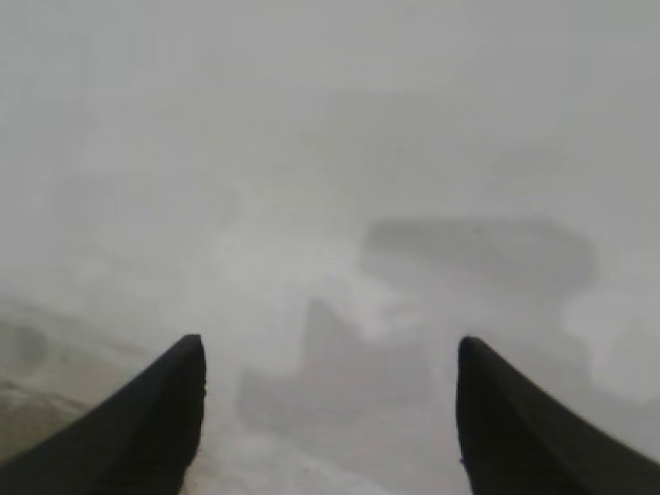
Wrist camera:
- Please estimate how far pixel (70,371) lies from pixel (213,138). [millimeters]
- 139 millimeters
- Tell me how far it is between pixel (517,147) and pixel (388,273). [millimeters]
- 78 millimeters
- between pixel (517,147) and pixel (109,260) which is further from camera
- pixel (109,260)
